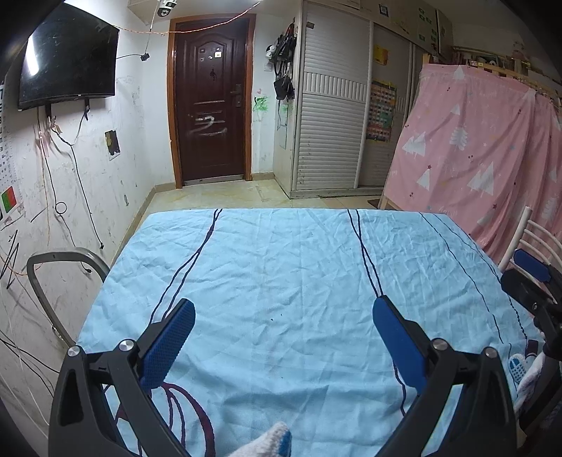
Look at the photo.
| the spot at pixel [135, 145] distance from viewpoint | 1.59m |
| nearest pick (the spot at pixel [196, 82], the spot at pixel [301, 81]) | The spot at pixel [301, 81] |
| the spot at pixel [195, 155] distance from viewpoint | 2.18m |
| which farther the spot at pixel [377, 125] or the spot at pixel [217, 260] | The spot at pixel [377, 125] |
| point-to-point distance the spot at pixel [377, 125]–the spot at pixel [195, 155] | 2.04m |
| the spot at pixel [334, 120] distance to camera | 1.75m |
